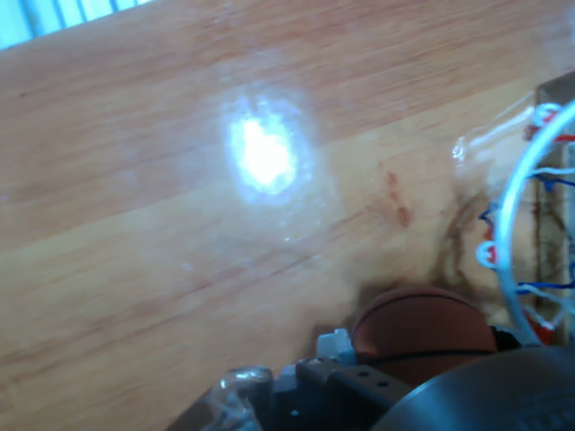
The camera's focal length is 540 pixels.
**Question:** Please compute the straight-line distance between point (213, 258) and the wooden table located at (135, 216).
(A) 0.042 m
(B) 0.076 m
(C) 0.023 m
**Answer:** B

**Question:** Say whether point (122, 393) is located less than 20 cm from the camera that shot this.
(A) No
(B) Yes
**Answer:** A

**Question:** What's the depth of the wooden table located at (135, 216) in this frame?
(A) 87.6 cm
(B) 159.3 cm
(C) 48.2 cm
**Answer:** C

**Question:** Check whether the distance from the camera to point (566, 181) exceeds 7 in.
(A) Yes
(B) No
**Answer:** A

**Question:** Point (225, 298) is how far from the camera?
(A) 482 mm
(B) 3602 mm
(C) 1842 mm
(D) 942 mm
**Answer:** A

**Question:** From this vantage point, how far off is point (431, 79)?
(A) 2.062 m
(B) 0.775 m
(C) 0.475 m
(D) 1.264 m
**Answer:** C

